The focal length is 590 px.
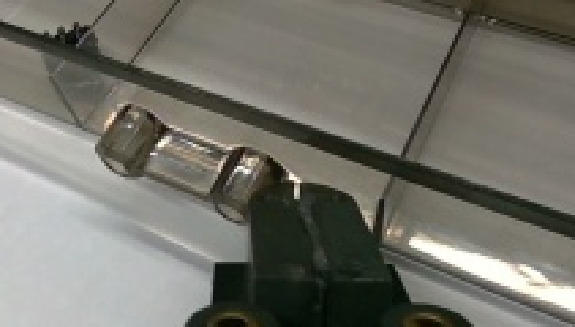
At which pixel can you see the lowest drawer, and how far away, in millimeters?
[513, 143], 128 millimeters

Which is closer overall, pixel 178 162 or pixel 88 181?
pixel 178 162

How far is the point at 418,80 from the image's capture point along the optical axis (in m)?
0.139

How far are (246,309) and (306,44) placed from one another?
93 millimetres

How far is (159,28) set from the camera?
15.4cm

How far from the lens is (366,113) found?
0.441 feet

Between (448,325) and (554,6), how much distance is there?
98mm

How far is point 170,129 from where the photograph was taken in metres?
0.104

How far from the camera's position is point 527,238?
0.315ft

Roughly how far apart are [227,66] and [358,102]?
0.033m

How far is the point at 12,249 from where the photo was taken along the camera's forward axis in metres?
0.118

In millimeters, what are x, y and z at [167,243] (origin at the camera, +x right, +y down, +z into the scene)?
(-24, 16, 118)

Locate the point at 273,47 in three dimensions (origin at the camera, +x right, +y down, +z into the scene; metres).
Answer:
(-0.004, -0.028, 0.148)

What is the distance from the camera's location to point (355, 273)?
2.81 inches

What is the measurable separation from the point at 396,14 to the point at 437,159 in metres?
0.045

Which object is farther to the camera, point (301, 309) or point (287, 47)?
point (287, 47)

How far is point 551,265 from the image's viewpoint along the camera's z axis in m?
0.105
